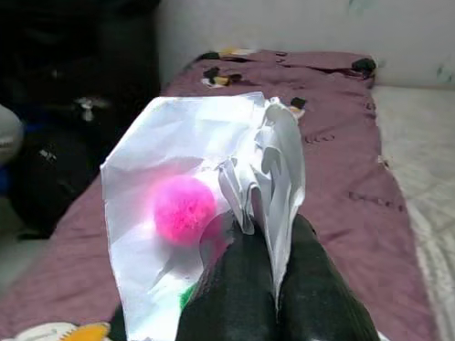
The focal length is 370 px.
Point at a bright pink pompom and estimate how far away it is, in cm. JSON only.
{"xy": [184, 208], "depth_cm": 10.7}
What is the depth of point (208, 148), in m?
0.112
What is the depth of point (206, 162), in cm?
11.1
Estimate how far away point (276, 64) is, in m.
1.179
